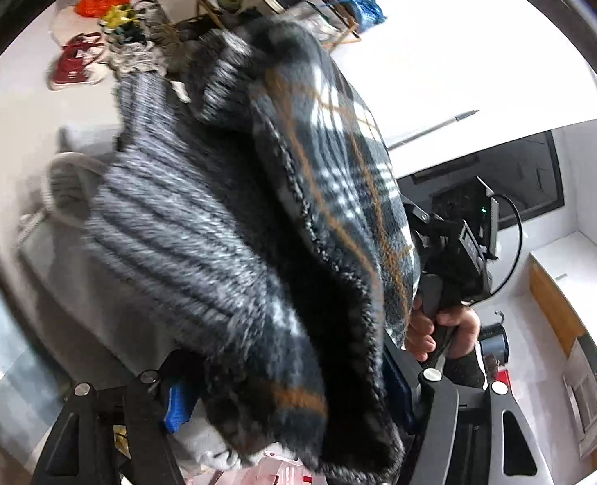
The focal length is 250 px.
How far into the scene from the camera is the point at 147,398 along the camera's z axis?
63 millimetres

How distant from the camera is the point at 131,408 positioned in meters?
0.06

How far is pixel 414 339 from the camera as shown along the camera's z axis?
20.7cm

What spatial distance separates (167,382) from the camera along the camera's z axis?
7.2 centimetres

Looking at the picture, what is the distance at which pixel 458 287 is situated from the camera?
0.21 meters

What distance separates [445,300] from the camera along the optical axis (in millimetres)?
208
